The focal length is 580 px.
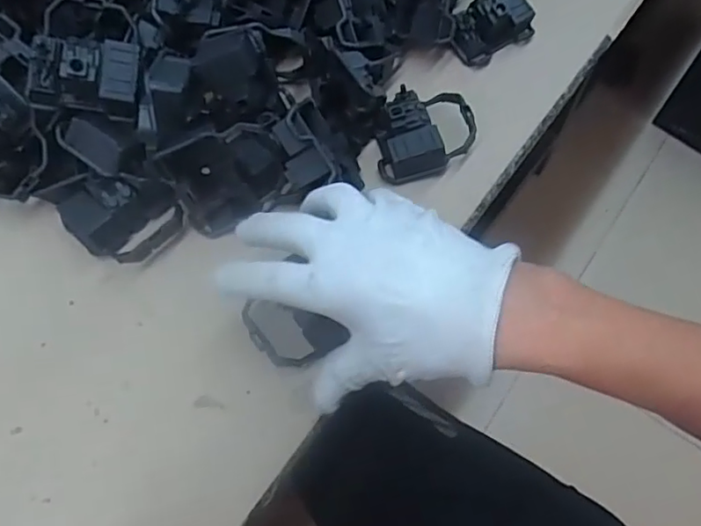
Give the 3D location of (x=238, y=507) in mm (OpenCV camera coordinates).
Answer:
(-63, 139, 330)

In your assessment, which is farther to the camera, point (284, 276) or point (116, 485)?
point (116, 485)

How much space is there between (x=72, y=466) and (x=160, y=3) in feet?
0.95

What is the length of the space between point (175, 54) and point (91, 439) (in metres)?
0.25

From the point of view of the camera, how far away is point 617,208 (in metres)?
1.22

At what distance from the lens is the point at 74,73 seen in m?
0.35

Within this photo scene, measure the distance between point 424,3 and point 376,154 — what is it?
0.14 m

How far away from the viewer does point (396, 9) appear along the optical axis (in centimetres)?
47.4

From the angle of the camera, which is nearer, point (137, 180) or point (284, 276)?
point (284, 276)

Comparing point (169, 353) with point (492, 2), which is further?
point (492, 2)

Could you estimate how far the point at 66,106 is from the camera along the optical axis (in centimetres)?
37.7

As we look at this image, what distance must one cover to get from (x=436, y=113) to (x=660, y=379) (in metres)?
0.26

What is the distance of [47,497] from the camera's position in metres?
0.33

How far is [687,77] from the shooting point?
1.20m

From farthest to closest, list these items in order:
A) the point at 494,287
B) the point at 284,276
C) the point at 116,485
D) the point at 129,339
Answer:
the point at 129,339, the point at 116,485, the point at 284,276, the point at 494,287

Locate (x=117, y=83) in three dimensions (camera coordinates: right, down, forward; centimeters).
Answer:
(-14.6, -11.3, 36.8)

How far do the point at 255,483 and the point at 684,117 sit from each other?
1.28m

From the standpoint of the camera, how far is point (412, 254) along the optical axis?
280mm

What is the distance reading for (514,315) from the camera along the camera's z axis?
0.27 meters

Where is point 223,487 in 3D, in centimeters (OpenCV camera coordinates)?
(-7.3, 13.0, 33.8)

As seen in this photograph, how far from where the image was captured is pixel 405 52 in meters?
0.48

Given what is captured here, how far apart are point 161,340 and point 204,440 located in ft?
0.23

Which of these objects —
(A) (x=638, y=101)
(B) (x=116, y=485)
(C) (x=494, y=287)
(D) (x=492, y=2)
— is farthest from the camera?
(A) (x=638, y=101)
